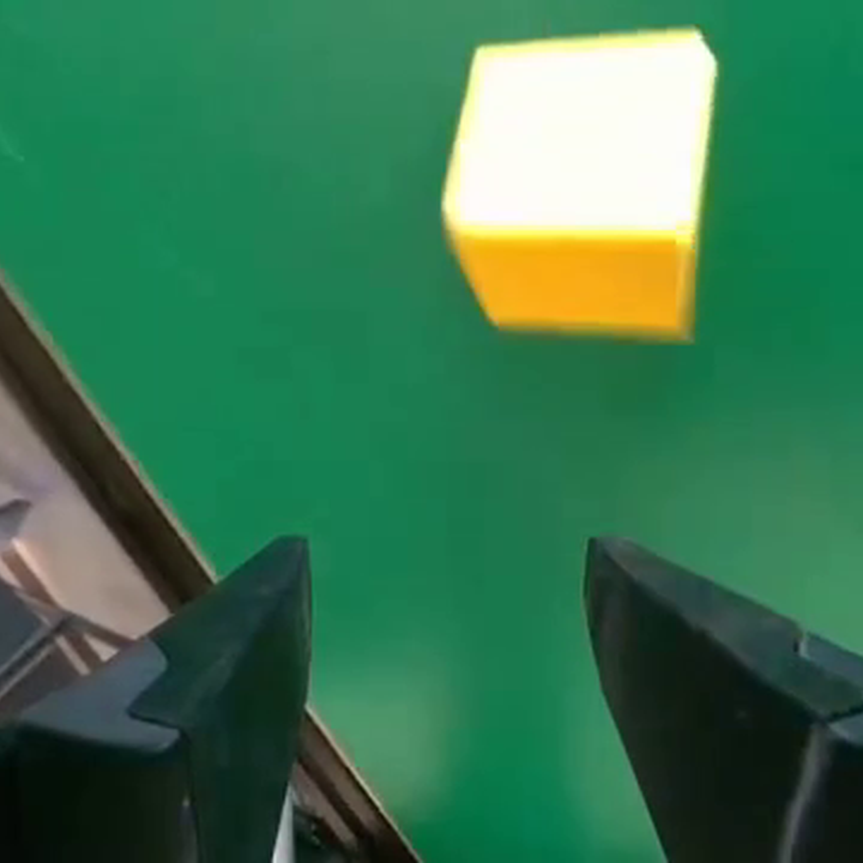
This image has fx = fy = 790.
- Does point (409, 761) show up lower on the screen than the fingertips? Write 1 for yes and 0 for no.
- 1
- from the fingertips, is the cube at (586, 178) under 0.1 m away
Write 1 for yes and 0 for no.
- 1
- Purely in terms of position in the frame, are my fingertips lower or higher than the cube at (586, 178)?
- lower
